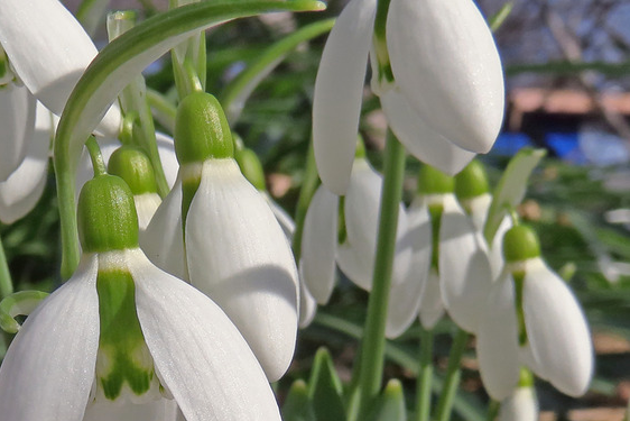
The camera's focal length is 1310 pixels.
Q1. For my depth test, please say which of the green stem at pixel [382, 271] and pixel [204, 138] is the farther object.
A1. green stem at pixel [382, 271]

Q2. For my depth test, please say which of the white flower petal at pixel [42, 395] and pixel [374, 3] is the farther object.
A2. pixel [374, 3]

Q3. Depth reading at the snowdrop flower at pixel [127, 377], in cm?
A3. 11.2

Q4. How far apart, point to point, are the green stem at pixel [382, 271] and the white flower petal at pixel [42, 395], in cm?
A4. 6.0

